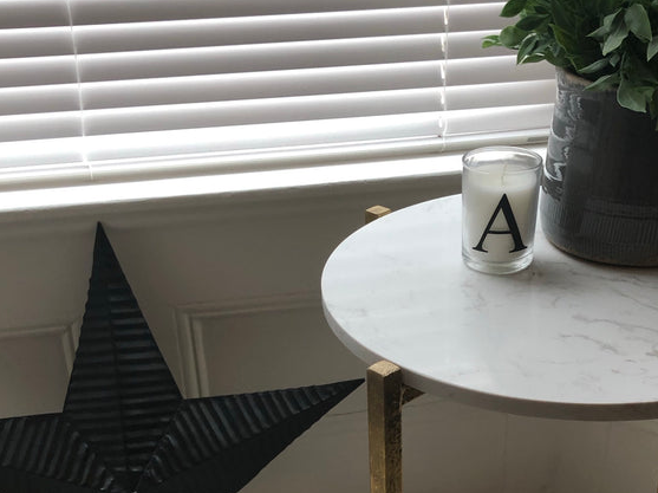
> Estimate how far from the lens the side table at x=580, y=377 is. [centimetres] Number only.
108.3
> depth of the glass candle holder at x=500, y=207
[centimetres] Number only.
117.5
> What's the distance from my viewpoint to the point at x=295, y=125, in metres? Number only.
1.578
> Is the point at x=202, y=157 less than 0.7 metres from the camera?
No.
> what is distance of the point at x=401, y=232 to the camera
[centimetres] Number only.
128.6
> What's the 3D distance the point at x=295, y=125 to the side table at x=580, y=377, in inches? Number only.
24.2
